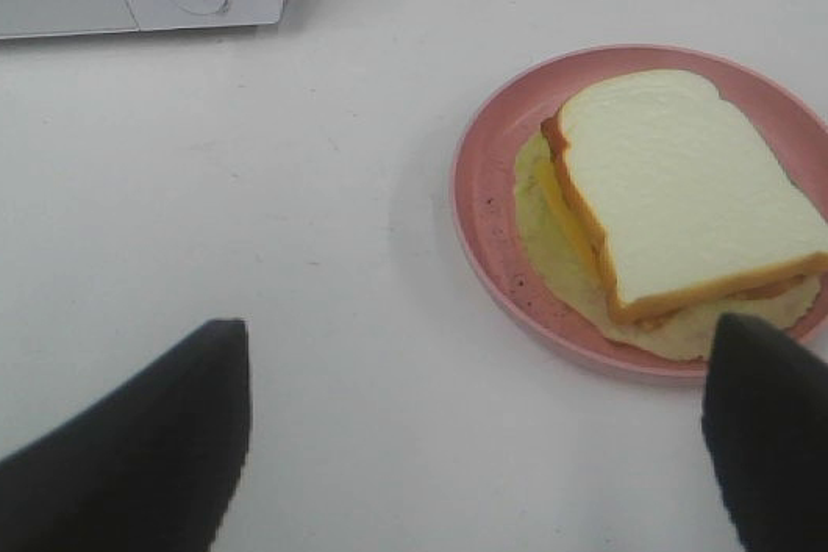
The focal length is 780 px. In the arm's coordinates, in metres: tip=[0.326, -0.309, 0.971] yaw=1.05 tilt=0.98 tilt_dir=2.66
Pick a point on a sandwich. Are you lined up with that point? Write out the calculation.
Sandwich: pixel (689, 193)
Where the gripper would land, going straight down: below the picture
Gap right in the picture ≈ 0.097 m
Gap up in the picture ≈ 0.163 m
Picture right, in the arm's axes = (cos(yaw), sin(yaw)) = (cos(1.05), sin(1.05)) = (0.498, 0.867)
Picture up, in the arm's axes = (-sin(yaw), cos(yaw)) = (-0.867, 0.498)
Move = gap right · picture right + gap up · picture up = 0.097 · (0.498, 0.867) + 0.163 · (-0.867, 0.498) = (-0.093, 0.165) m
Target = tip + move = (0.326, -0.309) + (-0.093, 0.165) = (0.233, -0.144) m
Distance to move = √((-0.093)² + 0.165²) = 0.189 m
Lined up (within 0.02 m)? 0.189 ≥ 0.02, so no
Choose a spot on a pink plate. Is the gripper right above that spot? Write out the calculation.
Pink plate: pixel (494, 160)
Where the gripper would land, going straight down: below the picture
Gap right in the picture ≈ 0.004 m
Gap up in the picture ≈ 0.217 m
Picture right, in the arm's axes = (cos(yaw), sin(yaw)) = (cos(1.05), sin(1.05)) = (0.498, 0.867)
Picture up, in the arm's axes = (-sin(yaw), cos(yaw)) = (-0.867, 0.498)
Move = gap right · picture right + gap up · picture up = 0.004 · (0.498, 0.867) + 0.217 · (-0.867, 0.498) = (-0.186, 0.112) m
Target = tip + move = (0.326, -0.309) + (-0.186, 0.112) = (0.140, -0.197) m
Distance to move = √((-0.186)² + 0.112²) = 0.217 m
Lined up (within 0.02 m)? 0.217 ≥ 0.02, so no
